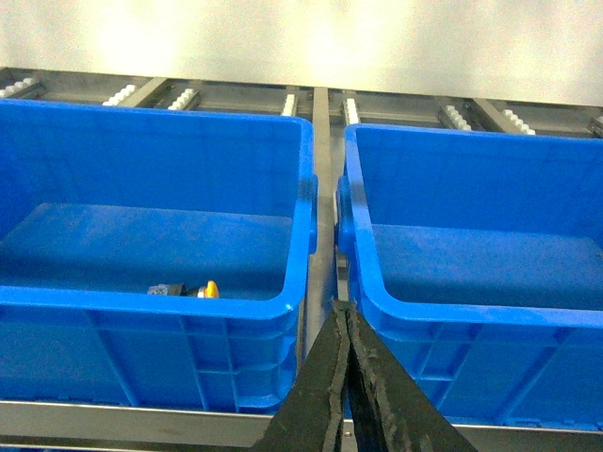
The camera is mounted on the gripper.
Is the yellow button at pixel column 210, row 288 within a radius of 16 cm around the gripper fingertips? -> no
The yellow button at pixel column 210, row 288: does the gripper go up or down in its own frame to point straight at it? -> down
